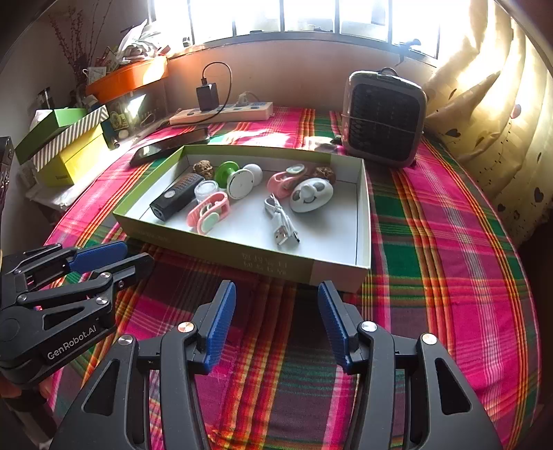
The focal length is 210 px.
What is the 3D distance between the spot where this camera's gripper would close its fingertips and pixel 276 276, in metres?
0.032

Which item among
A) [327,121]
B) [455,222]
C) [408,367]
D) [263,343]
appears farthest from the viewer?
[327,121]

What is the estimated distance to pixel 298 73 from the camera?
442mm

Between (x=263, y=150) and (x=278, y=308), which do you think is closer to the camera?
(x=278, y=308)

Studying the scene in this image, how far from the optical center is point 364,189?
0.604 feet

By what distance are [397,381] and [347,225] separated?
5.74 inches

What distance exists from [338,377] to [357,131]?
28.4 cm

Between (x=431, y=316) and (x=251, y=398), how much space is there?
150mm

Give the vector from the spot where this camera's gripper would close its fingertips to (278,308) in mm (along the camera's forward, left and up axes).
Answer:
(20, -1, -19)

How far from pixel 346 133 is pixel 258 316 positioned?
0.862ft

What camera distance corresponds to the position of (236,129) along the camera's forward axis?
1.267ft

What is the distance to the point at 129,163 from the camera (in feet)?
1.026

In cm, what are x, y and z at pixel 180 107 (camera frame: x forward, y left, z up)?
(57.1, 31.2, 41.6)

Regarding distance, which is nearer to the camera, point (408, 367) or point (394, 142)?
point (408, 367)

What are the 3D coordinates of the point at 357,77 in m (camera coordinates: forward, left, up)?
(0.210, -0.108, 0.204)

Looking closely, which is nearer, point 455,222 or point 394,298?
point 394,298

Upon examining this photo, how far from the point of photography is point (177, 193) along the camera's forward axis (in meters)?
0.208

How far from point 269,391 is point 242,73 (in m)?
0.660

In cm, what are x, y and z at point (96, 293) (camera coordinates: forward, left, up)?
(8.4, 9.9, -3.4)

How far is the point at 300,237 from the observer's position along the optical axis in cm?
19.0

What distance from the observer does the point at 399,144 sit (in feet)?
0.775

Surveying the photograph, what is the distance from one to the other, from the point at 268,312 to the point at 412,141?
0.271m

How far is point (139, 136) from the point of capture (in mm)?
459

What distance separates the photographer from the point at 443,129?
366 mm

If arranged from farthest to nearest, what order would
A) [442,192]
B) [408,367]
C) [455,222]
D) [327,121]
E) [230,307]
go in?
[327,121] > [442,192] > [455,222] > [230,307] > [408,367]

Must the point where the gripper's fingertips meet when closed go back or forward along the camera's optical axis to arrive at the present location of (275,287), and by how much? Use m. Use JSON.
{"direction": "forward", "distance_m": 0.031}

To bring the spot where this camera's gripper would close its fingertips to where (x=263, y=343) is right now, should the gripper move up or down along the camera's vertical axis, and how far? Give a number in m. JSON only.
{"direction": "down", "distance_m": 0.039}
